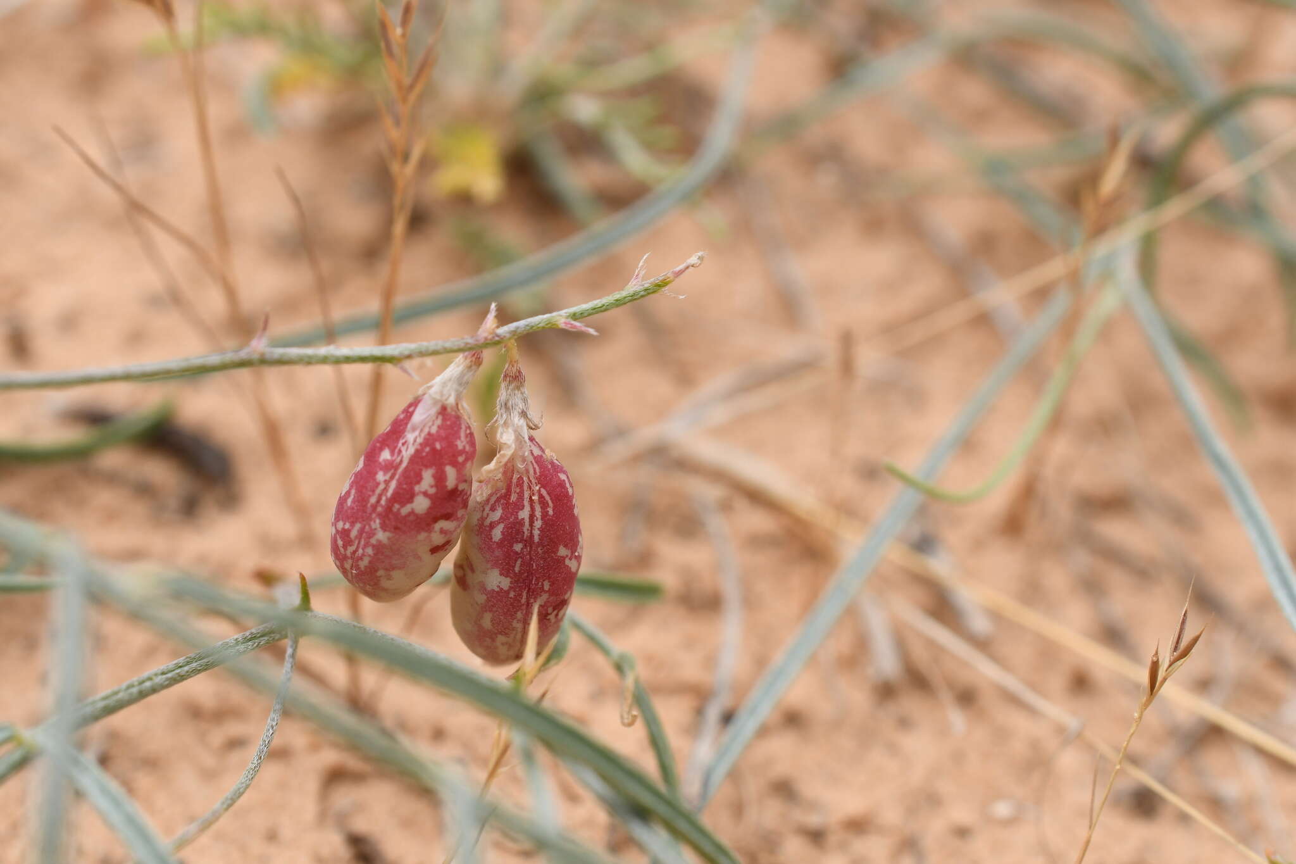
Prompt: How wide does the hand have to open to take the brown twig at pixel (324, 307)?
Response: The span of the brown twig at pixel (324, 307) from edge to edge is 0.001 metres.

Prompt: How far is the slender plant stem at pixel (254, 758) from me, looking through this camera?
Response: In camera coordinates, the slender plant stem at pixel (254, 758) has a depth of 0.150 metres.

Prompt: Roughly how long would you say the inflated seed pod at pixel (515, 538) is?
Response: The length of the inflated seed pod at pixel (515, 538) is about 0.030 metres.

